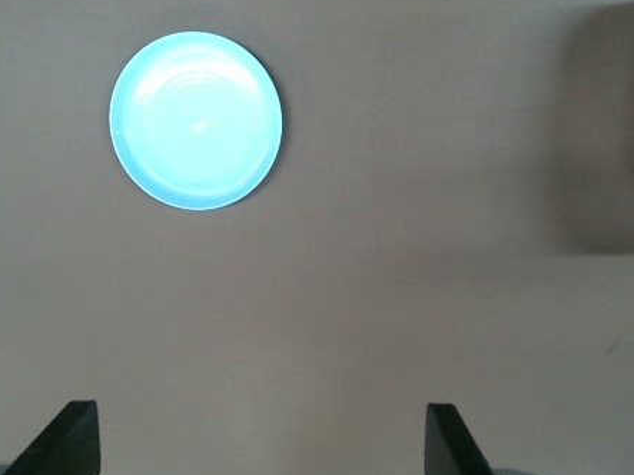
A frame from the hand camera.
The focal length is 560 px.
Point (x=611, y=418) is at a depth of 65.5cm.
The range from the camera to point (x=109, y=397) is 67.5cm.
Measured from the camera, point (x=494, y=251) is 61.5cm away.
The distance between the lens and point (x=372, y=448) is 67.6cm.
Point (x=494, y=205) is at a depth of 60.4cm.
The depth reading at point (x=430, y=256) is 62.0cm.
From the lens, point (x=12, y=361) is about 67.0cm away.
